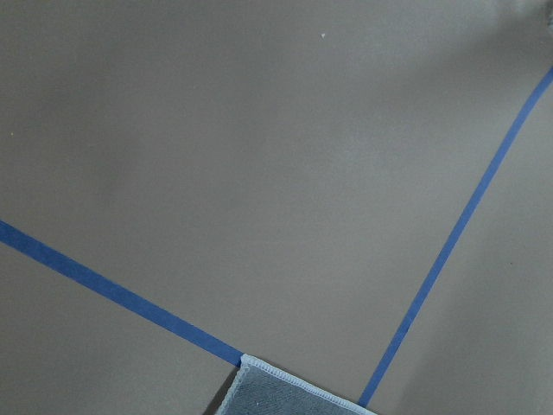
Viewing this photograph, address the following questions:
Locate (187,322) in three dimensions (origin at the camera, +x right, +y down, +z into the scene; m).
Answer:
(-0.059, 0.075, 0.267)

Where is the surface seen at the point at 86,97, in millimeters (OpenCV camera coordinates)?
(-111, -65, 233)

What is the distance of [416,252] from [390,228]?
34mm

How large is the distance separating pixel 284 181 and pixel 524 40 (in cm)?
25.7

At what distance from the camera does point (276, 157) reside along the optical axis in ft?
0.914

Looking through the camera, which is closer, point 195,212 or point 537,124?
point 195,212

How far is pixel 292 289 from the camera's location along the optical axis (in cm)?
29.3

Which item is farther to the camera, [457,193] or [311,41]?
[457,193]

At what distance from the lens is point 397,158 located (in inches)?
12.38

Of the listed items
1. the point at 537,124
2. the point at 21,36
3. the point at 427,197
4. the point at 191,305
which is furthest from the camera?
the point at 537,124

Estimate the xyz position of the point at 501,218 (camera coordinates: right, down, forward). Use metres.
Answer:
(0.203, 0.008, 0.361)

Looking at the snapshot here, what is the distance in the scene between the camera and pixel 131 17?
0.238 m

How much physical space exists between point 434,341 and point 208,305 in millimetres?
202

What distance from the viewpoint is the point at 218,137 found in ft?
0.863

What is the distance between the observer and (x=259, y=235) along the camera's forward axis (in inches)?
11.00

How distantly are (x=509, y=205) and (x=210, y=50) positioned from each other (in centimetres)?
29.1

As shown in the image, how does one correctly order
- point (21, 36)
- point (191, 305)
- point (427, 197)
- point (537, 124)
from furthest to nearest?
1. point (537, 124)
2. point (427, 197)
3. point (191, 305)
4. point (21, 36)

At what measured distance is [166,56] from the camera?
247 millimetres

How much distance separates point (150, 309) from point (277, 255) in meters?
0.092

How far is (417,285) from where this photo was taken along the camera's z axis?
1.094ft

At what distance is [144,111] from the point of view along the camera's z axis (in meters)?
0.245

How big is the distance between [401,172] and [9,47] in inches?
10.65
